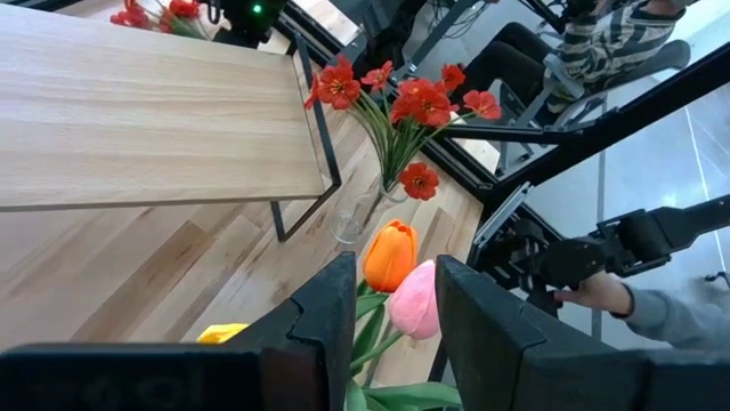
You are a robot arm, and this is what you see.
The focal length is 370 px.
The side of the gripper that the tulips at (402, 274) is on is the right.
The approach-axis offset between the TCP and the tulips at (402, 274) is 4.1in.
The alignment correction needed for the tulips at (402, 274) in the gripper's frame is 0.4in to the right and 2.4in down.
